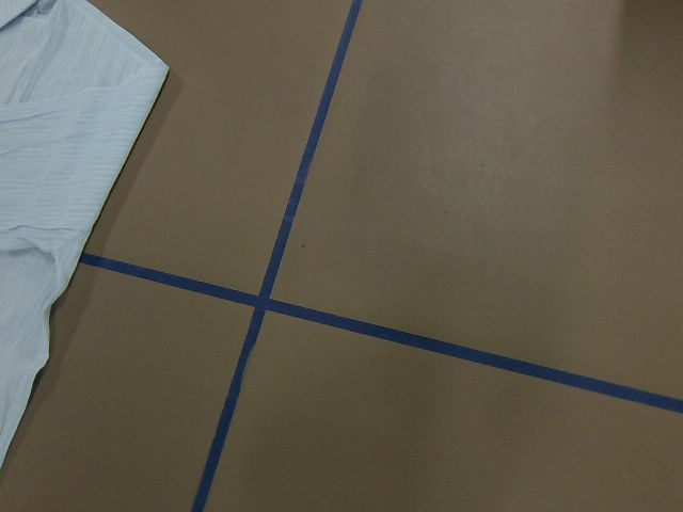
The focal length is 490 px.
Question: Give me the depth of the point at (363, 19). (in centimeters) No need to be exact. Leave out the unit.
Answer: 49

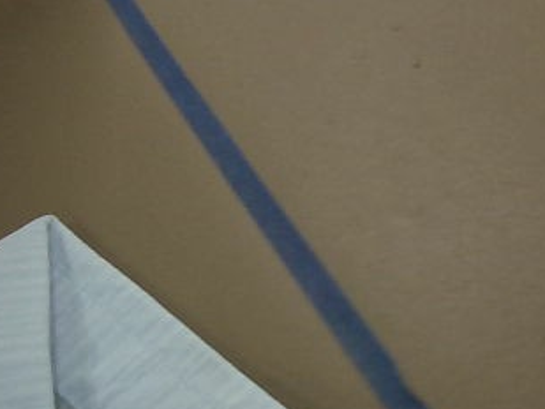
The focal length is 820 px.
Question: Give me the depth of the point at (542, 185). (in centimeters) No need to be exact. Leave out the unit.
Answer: 25

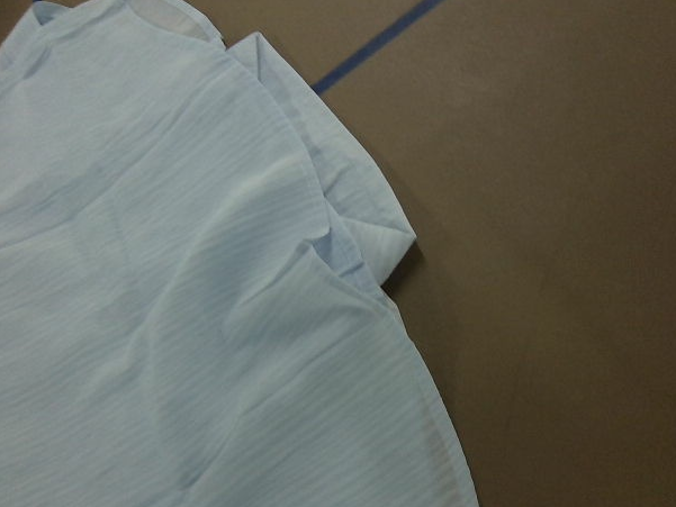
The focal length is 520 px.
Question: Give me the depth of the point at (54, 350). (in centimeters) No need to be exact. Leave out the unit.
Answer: 36

